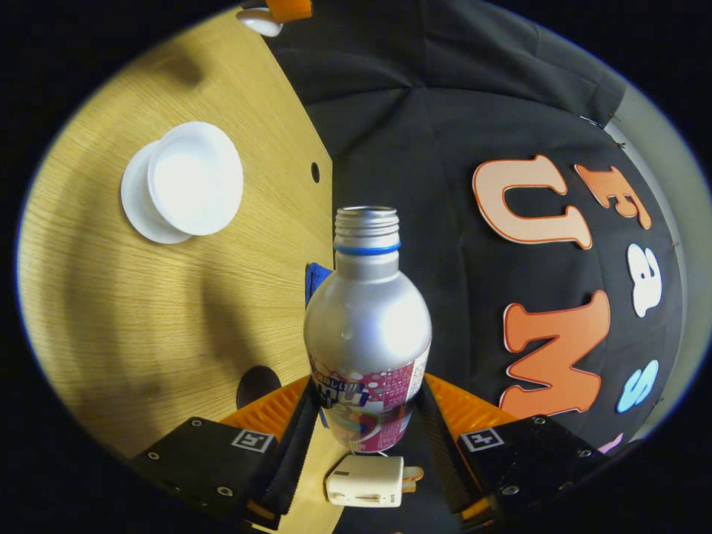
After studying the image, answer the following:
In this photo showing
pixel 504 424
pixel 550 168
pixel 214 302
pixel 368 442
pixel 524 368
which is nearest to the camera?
pixel 504 424

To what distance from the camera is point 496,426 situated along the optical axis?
0.196 ft

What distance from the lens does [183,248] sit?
16.1 cm

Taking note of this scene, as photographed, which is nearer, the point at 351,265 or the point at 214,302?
the point at 351,265

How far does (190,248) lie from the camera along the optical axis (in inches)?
6.60

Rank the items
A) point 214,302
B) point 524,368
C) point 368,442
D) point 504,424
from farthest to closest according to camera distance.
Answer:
1. point 524,368
2. point 214,302
3. point 368,442
4. point 504,424

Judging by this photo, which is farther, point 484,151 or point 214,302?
point 484,151

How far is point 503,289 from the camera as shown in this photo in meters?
0.34

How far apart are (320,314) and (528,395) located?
439 millimetres

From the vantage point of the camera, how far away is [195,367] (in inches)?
5.80

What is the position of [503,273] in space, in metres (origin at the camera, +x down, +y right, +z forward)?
(0.011, 0.252, 0.351)

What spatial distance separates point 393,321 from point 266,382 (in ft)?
0.75

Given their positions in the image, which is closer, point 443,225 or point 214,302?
point 214,302

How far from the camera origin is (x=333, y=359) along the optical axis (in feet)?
0.29

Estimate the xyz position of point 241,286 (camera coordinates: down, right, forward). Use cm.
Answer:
(2.3, -12.0, 22.8)

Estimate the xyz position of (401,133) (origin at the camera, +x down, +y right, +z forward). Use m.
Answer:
(-0.361, 0.105, 0.475)

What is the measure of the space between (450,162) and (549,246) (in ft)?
0.95

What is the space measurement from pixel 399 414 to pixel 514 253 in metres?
0.38

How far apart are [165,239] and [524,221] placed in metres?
0.52

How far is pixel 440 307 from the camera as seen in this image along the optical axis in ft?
1.24

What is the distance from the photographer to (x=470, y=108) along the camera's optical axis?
0.41m

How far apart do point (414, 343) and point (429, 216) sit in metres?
0.38

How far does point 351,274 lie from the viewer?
92 millimetres
